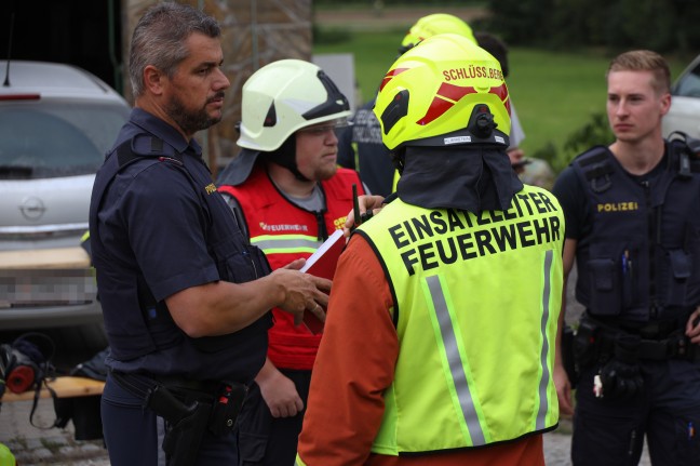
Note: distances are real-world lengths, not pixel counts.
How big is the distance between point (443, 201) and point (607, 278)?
2.66 m

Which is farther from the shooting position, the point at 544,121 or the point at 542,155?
the point at 544,121

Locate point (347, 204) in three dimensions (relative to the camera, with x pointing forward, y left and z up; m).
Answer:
(6.55, 0.01, 0.11)

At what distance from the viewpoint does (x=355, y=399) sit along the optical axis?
4061mm

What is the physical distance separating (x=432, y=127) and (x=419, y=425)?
2.34 ft

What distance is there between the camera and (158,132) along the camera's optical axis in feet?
16.5

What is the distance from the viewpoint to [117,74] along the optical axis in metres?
17.3

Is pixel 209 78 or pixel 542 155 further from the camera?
pixel 542 155

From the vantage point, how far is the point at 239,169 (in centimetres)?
638

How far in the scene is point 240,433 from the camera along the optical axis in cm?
624

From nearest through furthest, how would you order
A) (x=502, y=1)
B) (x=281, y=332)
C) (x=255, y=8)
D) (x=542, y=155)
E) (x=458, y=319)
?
(x=458, y=319) < (x=281, y=332) < (x=255, y=8) < (x=542, y=155) < (x=502, y=1)

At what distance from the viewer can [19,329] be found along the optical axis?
35.4 ft

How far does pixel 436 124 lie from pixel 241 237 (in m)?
1.23

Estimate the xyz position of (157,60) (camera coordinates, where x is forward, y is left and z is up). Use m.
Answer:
(4.93, 0.55, 0.49)

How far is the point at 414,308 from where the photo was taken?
13.3 ft

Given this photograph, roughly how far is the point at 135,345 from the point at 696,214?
265 centimetres

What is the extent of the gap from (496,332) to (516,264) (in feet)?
0.64

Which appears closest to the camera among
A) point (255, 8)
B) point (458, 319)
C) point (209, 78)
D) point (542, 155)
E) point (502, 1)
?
point (458, 319)

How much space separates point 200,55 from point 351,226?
656mm

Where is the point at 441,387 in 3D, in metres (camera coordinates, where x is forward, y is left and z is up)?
(4.09, -0.21, -0.36)

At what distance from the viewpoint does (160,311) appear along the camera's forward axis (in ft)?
16.2

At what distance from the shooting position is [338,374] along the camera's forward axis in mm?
4097
